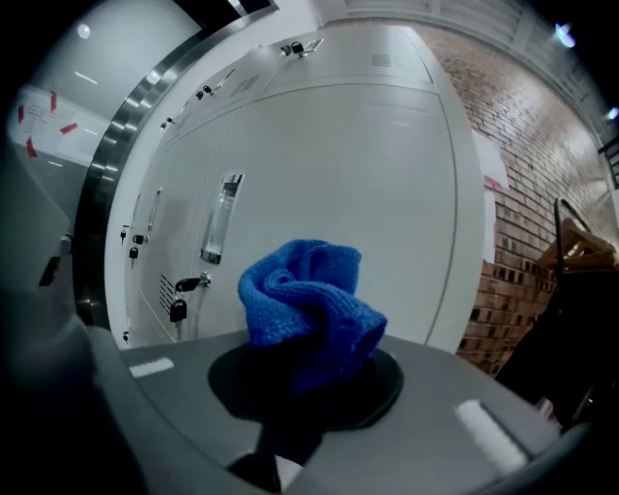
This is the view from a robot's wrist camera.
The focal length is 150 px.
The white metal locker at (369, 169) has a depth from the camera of four inches.
